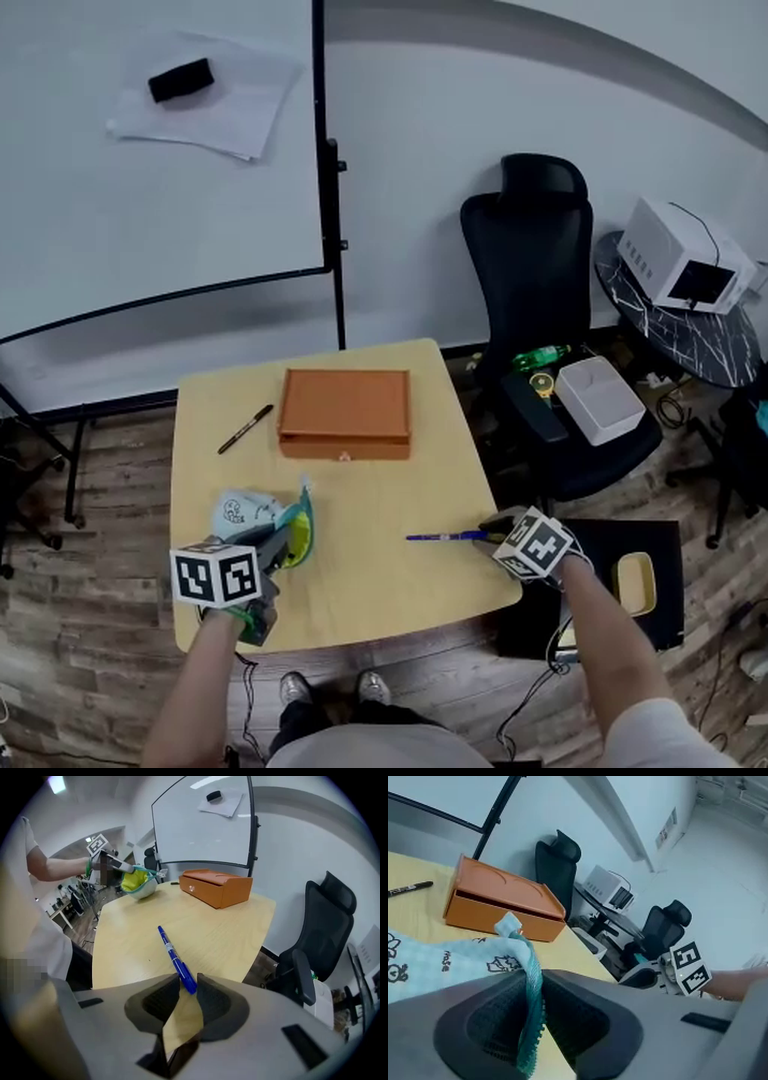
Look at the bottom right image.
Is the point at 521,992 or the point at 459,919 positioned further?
the point at 459,919

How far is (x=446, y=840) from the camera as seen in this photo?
550mm

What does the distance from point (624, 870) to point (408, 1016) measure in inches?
90.56

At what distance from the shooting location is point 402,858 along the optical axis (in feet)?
0.687

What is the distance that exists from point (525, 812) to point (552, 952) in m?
0.839

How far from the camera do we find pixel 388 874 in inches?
6.31

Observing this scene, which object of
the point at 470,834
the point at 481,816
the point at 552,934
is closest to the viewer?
the point at 552,934

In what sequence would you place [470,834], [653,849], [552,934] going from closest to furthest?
[552,934], [470,834], [653,849]

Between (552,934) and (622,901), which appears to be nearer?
(552,934)

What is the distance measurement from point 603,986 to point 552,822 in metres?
1.104

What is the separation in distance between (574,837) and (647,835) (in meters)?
0.992

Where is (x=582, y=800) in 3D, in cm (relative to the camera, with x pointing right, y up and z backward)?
(8.7, 87.8, -94.0)

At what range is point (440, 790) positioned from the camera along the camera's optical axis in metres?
0.250

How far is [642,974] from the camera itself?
399 millimetres

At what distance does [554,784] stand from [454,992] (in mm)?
1088

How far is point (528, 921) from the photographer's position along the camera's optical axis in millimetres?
296

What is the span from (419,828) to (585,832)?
114.6 centimetres

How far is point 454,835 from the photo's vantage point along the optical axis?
1.835 ft

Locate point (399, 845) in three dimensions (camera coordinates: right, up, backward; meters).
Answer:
(-0.811, 0.352, -0.386)

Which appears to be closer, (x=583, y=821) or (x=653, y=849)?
(x=583, y=821)

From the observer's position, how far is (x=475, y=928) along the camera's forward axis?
0.243m

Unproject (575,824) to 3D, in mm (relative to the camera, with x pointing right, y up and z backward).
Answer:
(16, 749, -1058)

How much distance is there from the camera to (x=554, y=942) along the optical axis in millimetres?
393
